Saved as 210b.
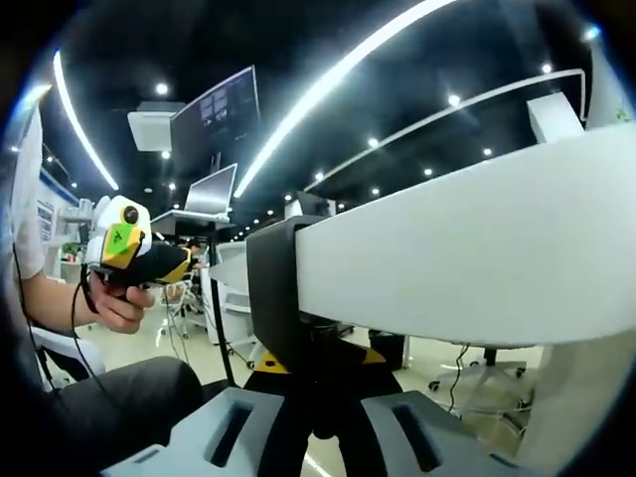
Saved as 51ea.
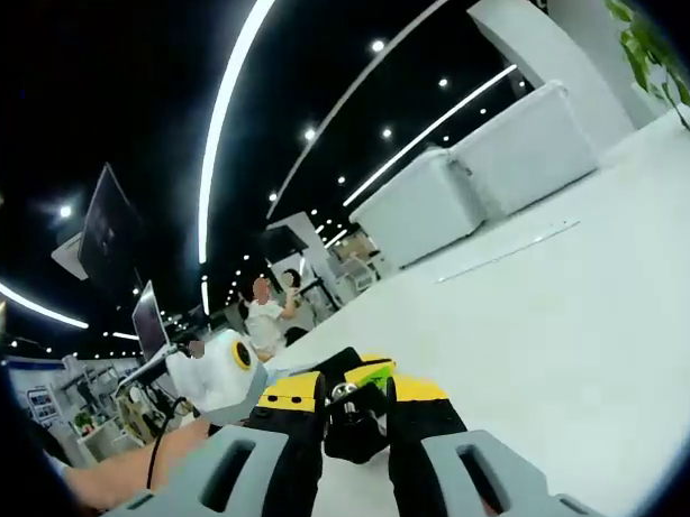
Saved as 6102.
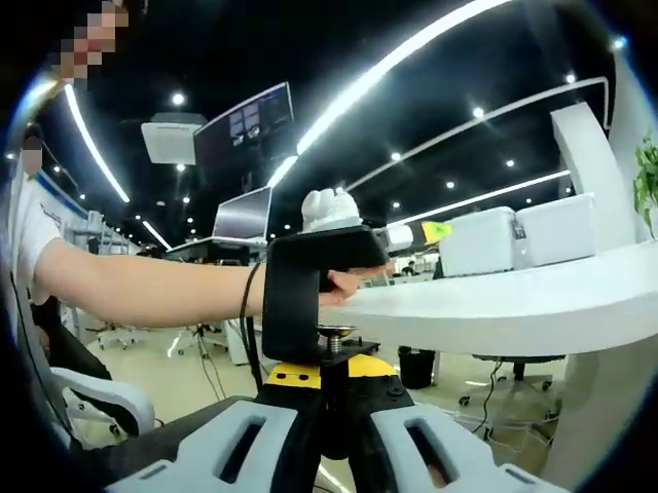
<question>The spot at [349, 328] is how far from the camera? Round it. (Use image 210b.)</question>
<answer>7 feet.</answer>
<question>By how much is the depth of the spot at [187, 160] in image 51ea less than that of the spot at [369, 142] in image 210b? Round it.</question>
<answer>4 feet.</answer>
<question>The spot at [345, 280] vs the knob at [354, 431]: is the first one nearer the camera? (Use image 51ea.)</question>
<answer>No.</answer>
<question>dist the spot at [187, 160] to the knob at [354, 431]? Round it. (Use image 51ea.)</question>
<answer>10 feet.</answer>
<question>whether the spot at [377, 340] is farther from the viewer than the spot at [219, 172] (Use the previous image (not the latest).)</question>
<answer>No.</answer>
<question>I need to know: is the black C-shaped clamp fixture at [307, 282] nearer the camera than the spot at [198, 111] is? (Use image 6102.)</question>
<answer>Yes.</answer>
